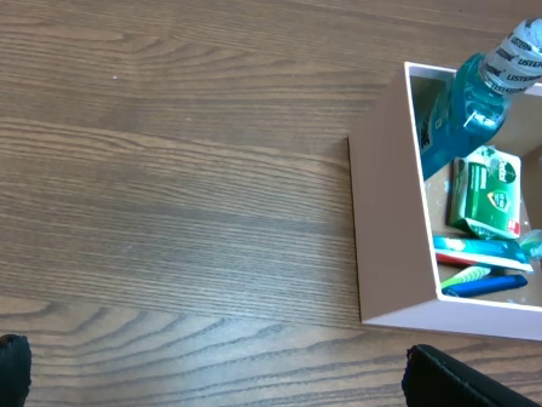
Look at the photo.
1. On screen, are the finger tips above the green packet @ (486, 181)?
no
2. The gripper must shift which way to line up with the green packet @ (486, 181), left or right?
right
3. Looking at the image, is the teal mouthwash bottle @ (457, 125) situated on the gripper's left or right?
right
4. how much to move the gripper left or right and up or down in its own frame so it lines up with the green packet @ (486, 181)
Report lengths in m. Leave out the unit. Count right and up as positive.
0.249, -0.054
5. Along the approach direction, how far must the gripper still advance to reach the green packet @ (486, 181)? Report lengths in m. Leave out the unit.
0.267
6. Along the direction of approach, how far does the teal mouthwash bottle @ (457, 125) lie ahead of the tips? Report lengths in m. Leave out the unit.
0.187
